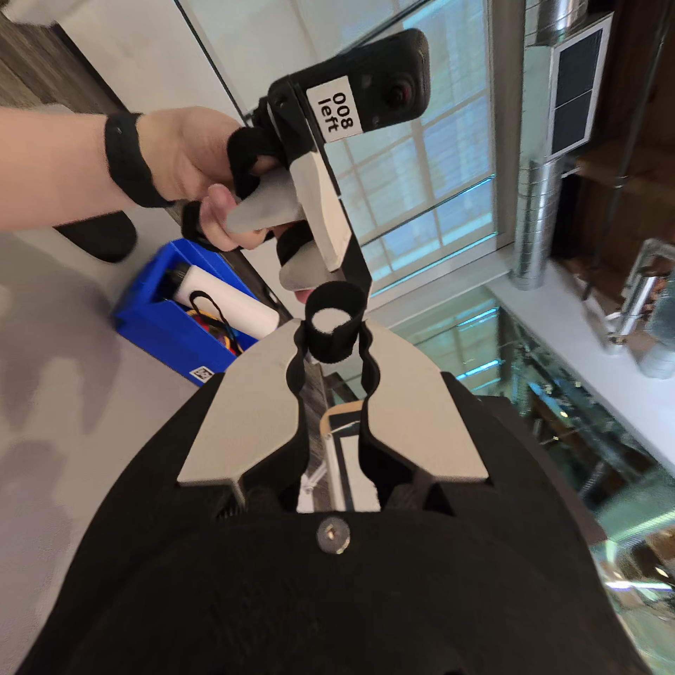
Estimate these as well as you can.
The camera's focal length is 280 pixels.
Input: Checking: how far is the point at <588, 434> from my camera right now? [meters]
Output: About 3.6 meters.
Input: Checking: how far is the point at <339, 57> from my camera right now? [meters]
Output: About 0.2 meters.
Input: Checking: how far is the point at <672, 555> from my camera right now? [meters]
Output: About 3.2 meters.
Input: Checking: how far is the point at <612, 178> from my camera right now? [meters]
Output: About 2.2 meters.
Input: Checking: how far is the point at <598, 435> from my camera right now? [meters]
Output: About 3.5 meters.
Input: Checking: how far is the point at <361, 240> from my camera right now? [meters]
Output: About 3.3 meters.
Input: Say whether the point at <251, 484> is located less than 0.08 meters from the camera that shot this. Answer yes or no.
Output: Yes.
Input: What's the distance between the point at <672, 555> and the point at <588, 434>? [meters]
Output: About 1.5 meters.
